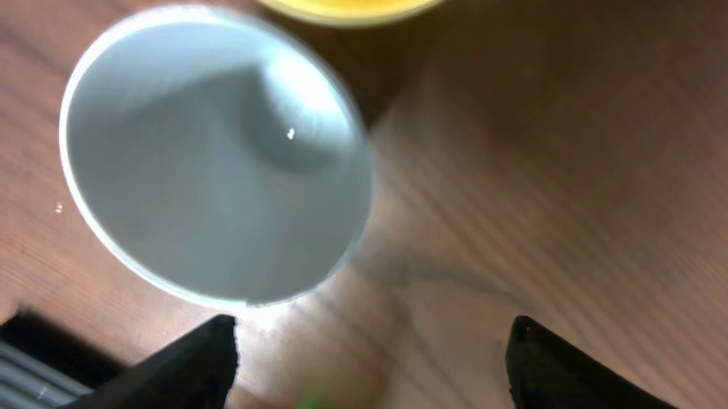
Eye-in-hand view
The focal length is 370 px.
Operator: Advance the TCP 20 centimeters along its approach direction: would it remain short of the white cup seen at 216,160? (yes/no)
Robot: no
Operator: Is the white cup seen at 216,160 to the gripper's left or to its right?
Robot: left
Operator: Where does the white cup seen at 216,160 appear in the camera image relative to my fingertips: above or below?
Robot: above
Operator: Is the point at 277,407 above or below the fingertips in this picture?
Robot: below
